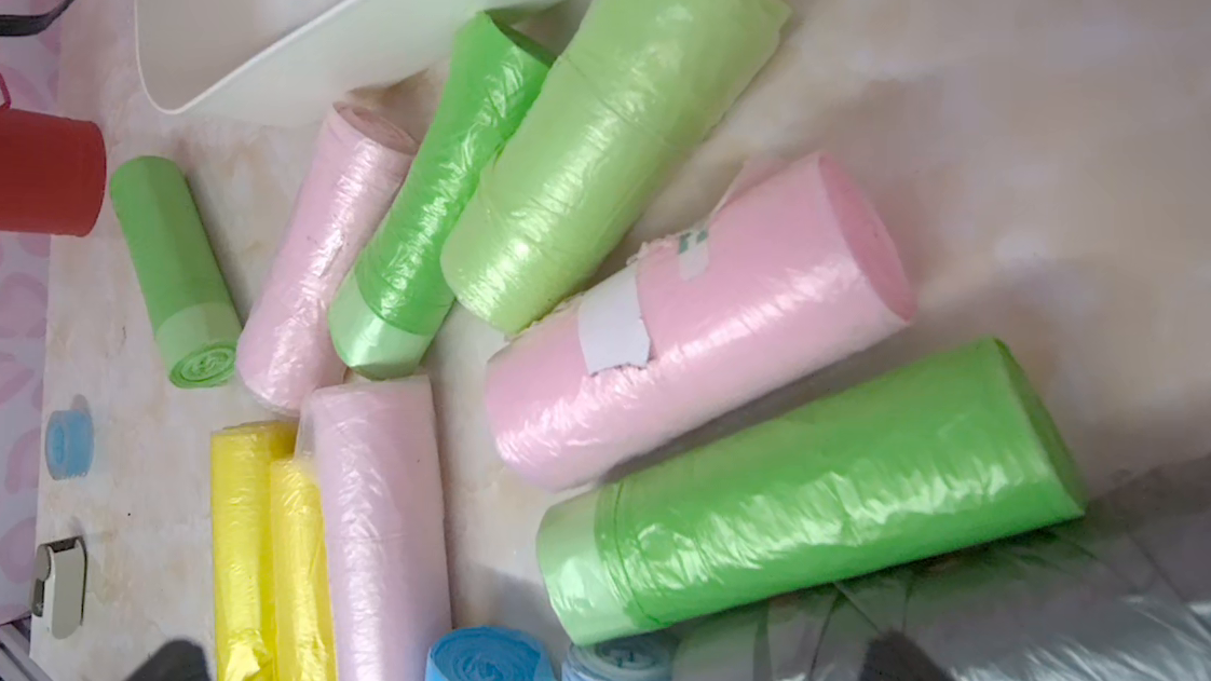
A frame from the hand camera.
Which half of the photo, right or left, would you crop off to keep the light green roll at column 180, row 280?
1. left
2. right
-> 2
To move the light green roll toward the frame edge it is already nearest, should the wrist yaw right or left?
1. right
2. left
-> 1
